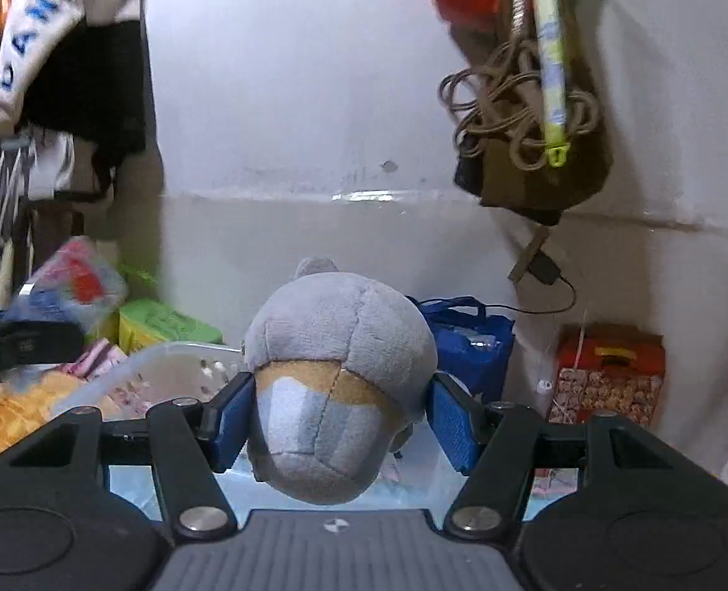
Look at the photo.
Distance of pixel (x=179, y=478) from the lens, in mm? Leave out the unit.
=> 67
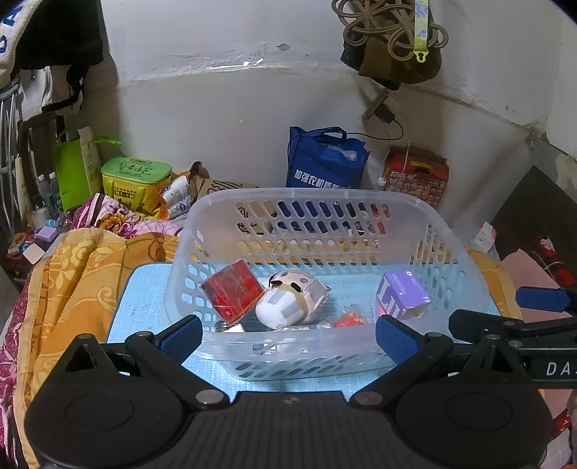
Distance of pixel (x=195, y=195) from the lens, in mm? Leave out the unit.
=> 973
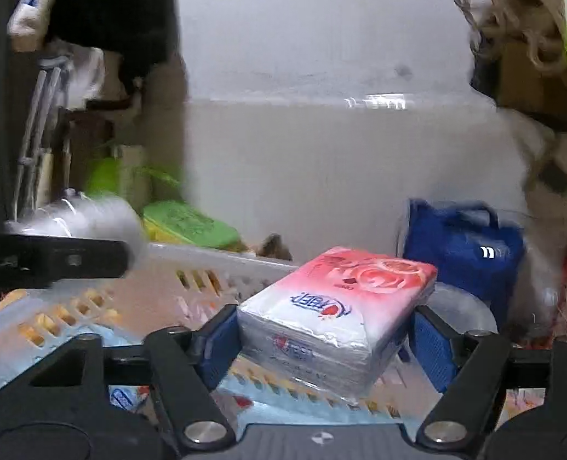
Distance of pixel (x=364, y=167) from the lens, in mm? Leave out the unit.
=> 927
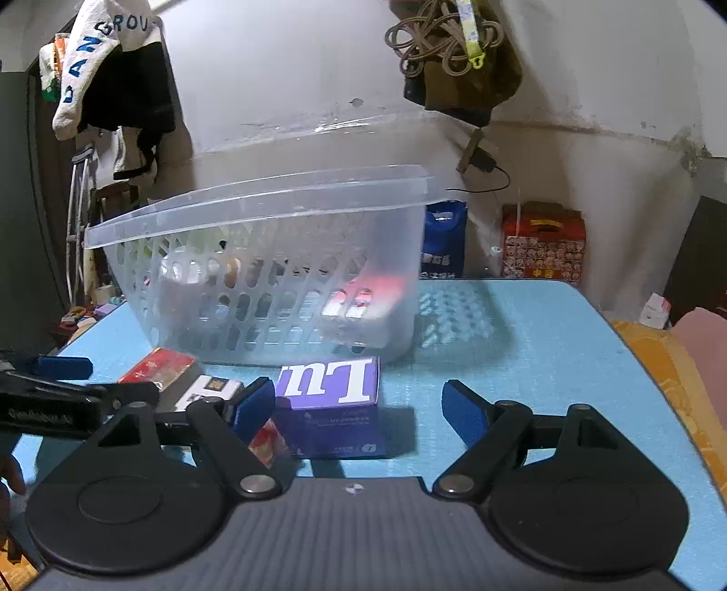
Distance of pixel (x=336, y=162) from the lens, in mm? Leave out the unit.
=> 958
